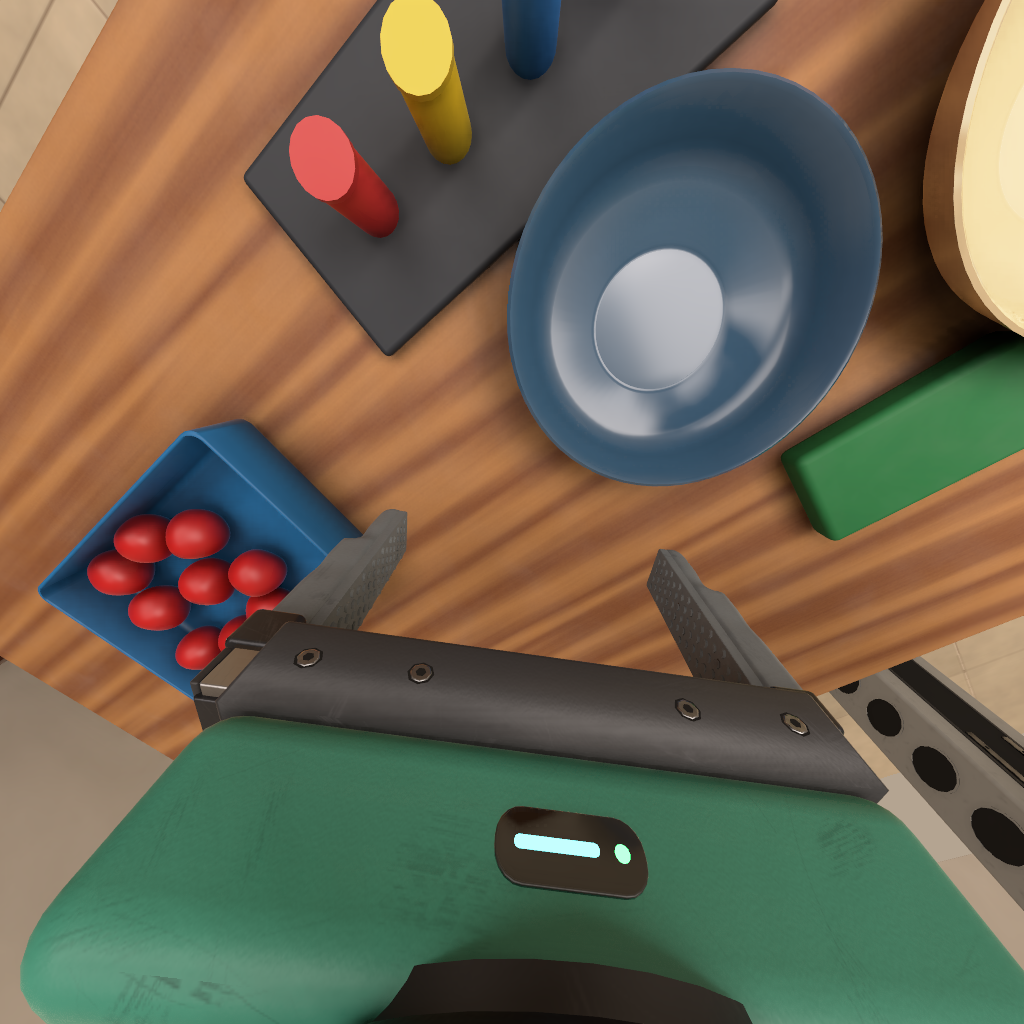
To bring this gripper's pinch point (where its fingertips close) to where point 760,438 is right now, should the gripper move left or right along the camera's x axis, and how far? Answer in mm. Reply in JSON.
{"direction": "right", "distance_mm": 144}

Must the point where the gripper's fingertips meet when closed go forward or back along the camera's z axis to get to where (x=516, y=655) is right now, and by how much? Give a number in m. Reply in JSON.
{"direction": "back", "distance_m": 0.089}

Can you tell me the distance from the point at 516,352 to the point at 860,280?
0.181 metres

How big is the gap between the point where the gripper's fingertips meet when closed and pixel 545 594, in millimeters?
178

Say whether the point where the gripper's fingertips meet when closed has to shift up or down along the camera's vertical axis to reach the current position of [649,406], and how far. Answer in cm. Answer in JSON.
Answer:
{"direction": "up", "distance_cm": 8.9}

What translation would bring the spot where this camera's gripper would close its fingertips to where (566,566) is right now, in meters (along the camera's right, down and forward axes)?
(0.039, 0.031, 0.154)

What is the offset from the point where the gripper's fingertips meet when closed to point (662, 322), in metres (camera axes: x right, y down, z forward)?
(0.088, -0.138, 0.069)

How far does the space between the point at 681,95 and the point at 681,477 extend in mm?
180

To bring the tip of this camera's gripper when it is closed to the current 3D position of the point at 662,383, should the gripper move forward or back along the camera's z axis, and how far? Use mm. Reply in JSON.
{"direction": "forward", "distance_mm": 84}

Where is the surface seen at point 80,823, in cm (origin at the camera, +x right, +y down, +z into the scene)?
(-127.5, 92.0, 107.6)

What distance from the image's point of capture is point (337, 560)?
0.117 meters

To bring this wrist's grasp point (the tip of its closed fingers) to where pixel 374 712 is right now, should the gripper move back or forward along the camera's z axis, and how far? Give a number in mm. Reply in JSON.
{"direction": "back", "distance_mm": 105}

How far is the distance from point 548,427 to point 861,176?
182 mm

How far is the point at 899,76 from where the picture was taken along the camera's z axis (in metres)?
0.190

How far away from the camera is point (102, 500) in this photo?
1.009 ft

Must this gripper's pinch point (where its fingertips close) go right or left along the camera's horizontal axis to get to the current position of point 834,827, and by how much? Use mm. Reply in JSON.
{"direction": "right", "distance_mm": 38}

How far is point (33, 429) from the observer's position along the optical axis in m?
0.284

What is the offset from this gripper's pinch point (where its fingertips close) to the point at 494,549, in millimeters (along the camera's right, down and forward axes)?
(-23, 16, 150)

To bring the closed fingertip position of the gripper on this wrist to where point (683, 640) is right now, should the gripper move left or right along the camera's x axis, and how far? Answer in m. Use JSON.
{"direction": "right", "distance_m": 0.052}

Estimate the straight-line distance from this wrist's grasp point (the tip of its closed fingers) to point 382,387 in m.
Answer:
0.177
